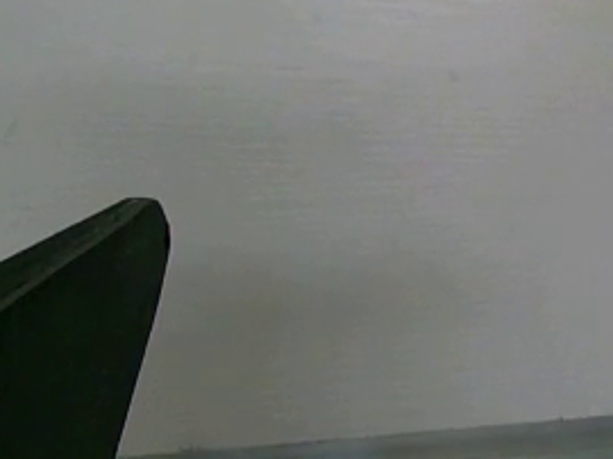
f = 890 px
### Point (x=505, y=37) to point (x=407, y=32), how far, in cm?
3.5 cm

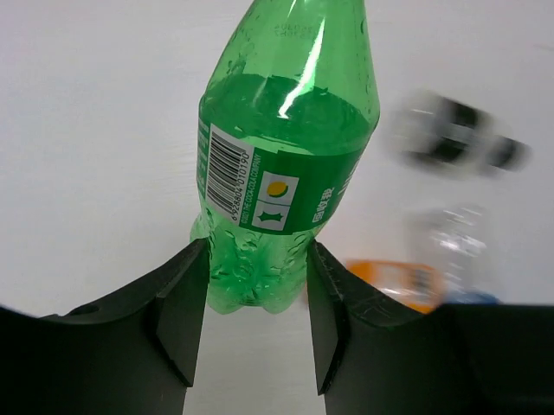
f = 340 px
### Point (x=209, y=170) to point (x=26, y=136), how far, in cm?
34.6 cm

